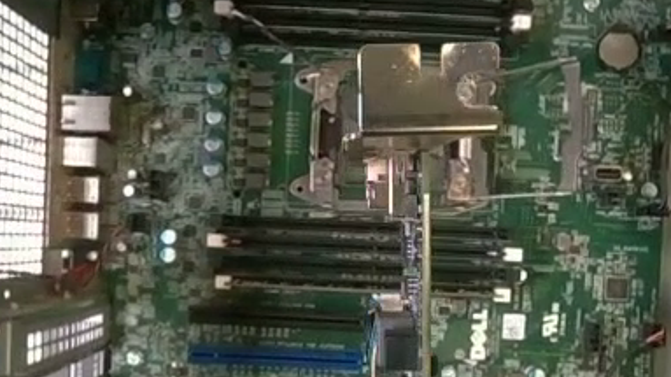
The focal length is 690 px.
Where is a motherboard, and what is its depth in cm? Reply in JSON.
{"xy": [254, 260], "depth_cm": 35.2}
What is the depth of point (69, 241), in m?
0.341
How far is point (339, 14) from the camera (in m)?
0.349
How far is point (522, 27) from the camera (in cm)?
33.2
